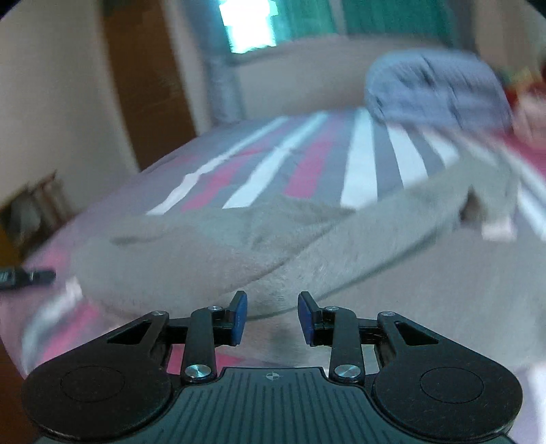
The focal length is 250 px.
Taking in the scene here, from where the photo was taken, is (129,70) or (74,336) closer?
(74,336)

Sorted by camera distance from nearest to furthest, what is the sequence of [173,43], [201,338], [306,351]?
[201,338], [306,351], [173,43]

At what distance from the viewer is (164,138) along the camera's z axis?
191.1 centimetres

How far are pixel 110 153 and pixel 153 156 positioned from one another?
1.356ft

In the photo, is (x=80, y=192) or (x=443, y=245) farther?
(x=80, y=192)

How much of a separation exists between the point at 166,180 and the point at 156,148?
166.8 centimetres

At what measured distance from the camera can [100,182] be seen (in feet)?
5.816

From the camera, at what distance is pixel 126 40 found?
53.01 inches

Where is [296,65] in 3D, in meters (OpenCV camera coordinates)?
(0.143, -1.114, 1.406)

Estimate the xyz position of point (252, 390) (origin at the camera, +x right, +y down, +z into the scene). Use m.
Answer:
(-0.005, 0.036, 0.051)

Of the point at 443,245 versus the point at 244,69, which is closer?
the point at 443,245

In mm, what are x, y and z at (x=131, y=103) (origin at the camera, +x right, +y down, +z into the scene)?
(-1231, -1113, 1713)

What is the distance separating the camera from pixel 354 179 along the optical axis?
42.7cm

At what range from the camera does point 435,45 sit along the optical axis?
105.5 cm

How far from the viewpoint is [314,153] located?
23.13 inches

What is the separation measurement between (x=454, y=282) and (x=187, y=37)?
6.791 ft

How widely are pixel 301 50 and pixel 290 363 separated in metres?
1.767

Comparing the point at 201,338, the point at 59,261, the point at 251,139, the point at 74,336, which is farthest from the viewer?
the point at 251,139

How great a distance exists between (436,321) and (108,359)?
22.1 centimetres

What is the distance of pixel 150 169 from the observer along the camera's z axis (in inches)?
30.30

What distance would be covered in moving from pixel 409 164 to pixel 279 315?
17.15 inches

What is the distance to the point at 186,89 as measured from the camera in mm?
1627

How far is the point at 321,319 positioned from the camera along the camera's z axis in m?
0.096
